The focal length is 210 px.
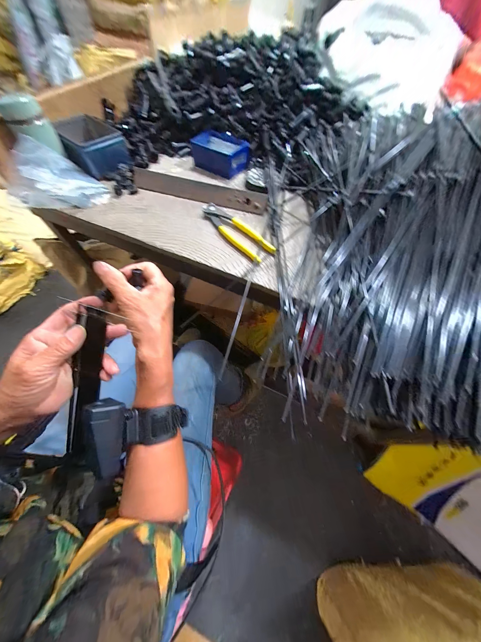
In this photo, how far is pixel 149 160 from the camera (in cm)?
50.3

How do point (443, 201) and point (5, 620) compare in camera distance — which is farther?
point (443, 201)

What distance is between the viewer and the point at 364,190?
335 mm

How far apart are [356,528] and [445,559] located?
0.277 meters

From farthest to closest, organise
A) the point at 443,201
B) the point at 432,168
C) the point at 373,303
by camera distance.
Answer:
the point at 432,168 > the point at 443,201 > the point at 373,303

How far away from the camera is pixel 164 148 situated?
510 mm

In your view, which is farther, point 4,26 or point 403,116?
point 4,26

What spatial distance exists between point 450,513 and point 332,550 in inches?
17.24

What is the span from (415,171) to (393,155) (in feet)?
0.201

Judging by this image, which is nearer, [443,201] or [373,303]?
[373,303]

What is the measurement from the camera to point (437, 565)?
2.281 feet

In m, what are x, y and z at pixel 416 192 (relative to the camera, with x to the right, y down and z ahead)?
(0.245, -0.179, 0.296)

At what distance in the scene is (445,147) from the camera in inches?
12.21

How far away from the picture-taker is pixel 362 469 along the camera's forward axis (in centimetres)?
88.0

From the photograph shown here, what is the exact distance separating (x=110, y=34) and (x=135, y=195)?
1840mm

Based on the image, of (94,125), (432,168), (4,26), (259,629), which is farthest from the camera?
(4,26)

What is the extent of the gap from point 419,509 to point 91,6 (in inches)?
119.92

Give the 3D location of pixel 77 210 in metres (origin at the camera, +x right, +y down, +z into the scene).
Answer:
(-0.318, -0.215, 0.413)

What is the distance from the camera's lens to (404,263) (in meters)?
0.252

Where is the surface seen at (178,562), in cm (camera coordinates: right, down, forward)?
(-5.8, 22.6, 19.8)

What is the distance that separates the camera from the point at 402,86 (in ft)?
1.882

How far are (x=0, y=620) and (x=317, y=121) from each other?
83.6 cm

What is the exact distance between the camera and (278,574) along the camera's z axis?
0.758m
